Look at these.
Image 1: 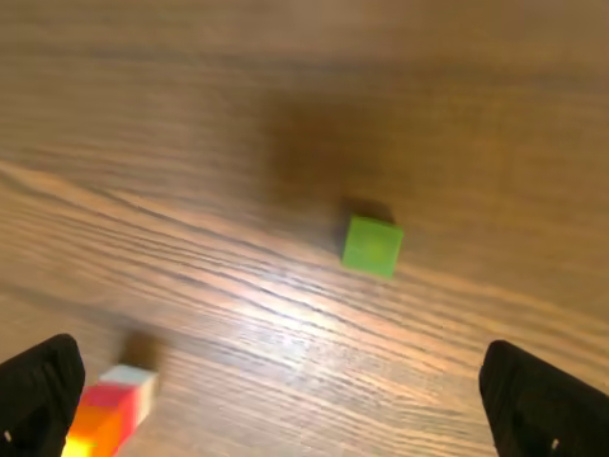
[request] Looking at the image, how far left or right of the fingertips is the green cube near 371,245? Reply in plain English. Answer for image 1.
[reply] Best guess: 44 mm to the right.
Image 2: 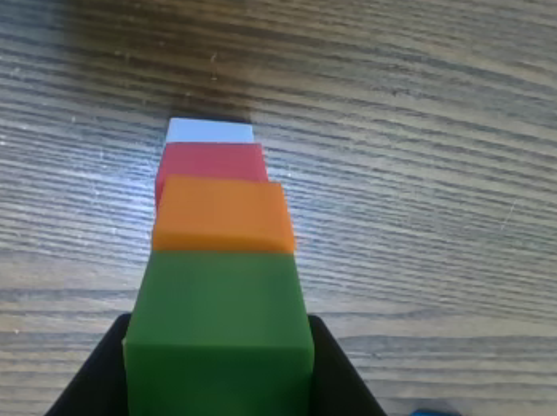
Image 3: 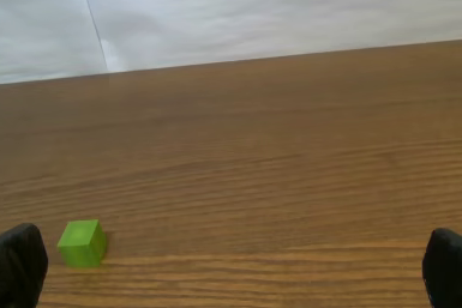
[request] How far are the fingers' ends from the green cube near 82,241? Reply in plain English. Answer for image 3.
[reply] 255 mm, roughly.
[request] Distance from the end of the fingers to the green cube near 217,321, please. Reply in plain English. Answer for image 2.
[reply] 18 mm away.
